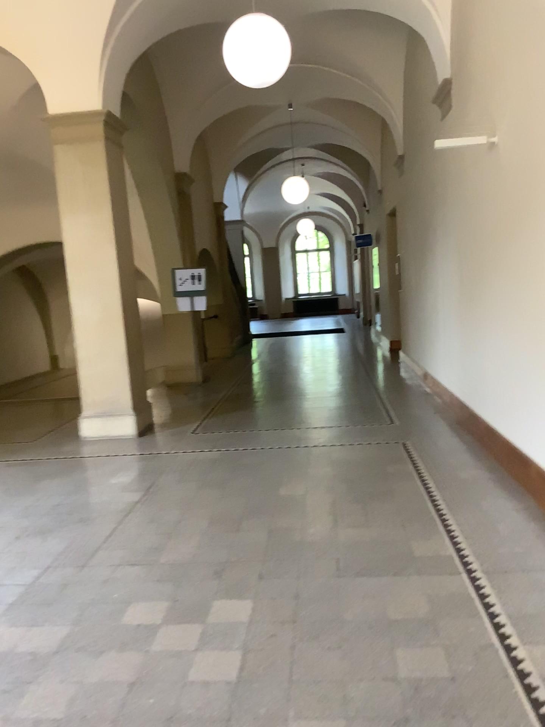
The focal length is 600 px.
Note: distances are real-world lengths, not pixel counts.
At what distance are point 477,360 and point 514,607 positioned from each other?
7.87 ft

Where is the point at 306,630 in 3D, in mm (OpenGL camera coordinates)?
(153, -1189, -2615)

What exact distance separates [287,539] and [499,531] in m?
1.24

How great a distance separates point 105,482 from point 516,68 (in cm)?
405

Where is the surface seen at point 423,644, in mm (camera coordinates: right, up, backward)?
(620, -1181, -2469)

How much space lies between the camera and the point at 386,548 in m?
3.41

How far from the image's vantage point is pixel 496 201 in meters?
4.16

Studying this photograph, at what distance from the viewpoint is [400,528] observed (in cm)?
367

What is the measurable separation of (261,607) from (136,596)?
2.09 ft

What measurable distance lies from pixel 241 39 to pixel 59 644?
3.84 metres

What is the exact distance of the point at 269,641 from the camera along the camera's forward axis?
8.35 ft

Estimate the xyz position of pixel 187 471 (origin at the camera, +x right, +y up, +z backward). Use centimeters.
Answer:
(-69, -95, -494)

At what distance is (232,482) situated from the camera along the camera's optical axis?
4.62m

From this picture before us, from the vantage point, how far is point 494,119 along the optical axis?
158 inches

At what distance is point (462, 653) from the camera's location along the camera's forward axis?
240 centimetres

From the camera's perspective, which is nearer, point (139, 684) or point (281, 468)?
point (139, 684)

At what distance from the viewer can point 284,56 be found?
4.30m

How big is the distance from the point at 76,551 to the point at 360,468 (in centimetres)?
228

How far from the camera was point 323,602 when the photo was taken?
285 cm
